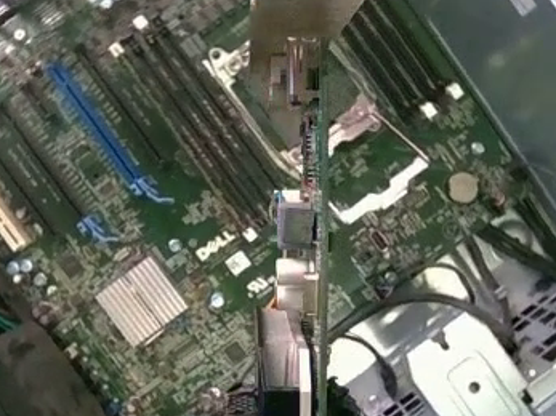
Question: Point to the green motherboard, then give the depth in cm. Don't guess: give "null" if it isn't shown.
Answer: (151, 186), 39.4 centimeters

